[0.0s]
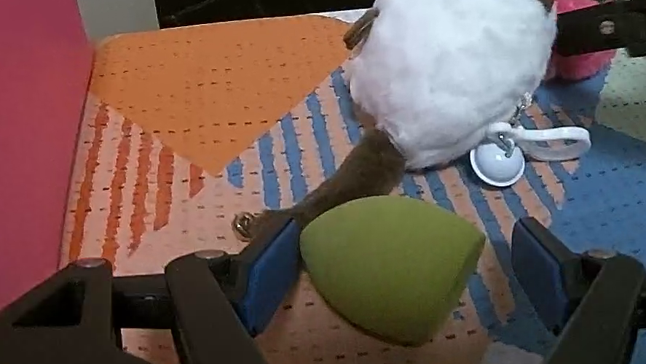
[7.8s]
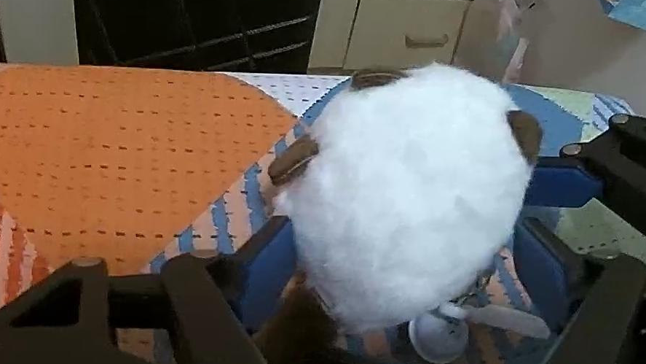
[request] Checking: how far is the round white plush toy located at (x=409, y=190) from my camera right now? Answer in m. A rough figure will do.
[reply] 0.14 m.
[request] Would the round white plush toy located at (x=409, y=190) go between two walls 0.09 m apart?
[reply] Yes.
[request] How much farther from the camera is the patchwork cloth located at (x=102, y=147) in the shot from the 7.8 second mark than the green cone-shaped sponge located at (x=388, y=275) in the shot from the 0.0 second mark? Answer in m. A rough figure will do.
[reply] 0.05 m.
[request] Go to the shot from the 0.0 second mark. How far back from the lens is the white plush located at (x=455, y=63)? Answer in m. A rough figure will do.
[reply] 0.18 m.
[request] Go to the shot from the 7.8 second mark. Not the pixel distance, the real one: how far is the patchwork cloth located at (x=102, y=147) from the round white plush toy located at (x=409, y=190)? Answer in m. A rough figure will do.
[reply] 0.13 m.
